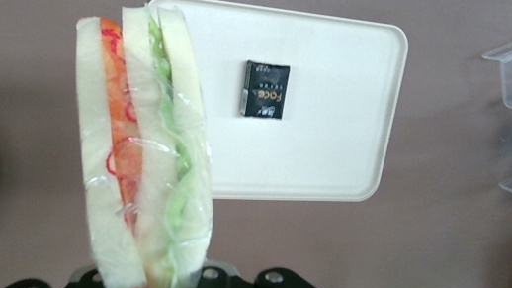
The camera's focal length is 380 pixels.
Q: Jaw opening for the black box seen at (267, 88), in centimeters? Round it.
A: ~6 cm
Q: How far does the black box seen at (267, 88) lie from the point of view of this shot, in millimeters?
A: ~496 mm
